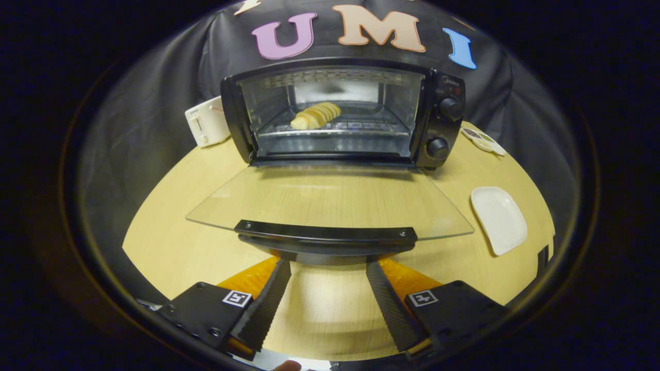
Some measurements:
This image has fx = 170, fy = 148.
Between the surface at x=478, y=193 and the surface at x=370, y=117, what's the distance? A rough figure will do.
0.31 m

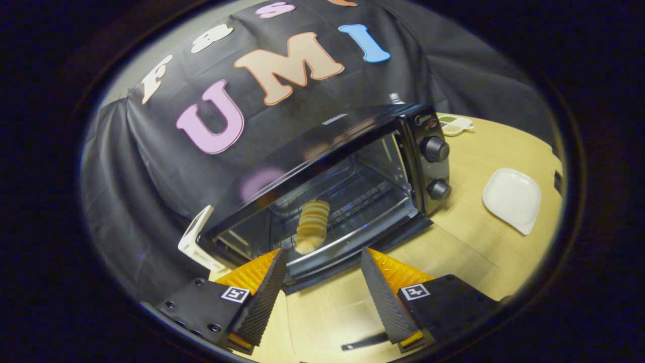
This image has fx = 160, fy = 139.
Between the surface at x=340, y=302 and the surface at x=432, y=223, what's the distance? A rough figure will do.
0.20 m

